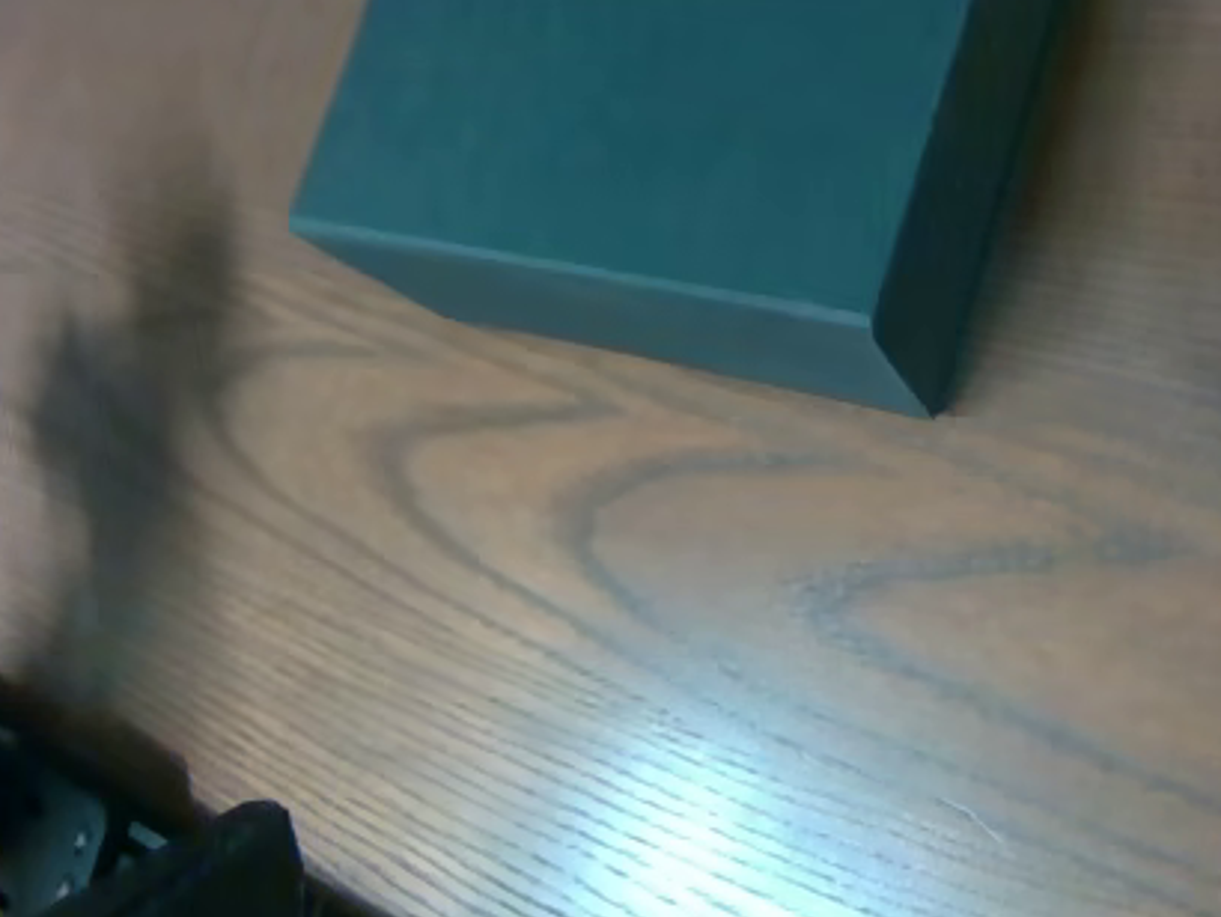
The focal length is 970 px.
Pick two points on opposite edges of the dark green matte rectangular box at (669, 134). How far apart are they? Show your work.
Actual size ≈ 20.6 cm
Edges: (345, 67), (998, 204)
Apparent size = sqrt((998 - 345)^2 + (204 - 67)^2) = 667 px
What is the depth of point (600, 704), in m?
0.33
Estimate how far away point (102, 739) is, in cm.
41.5
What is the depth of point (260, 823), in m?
0.09
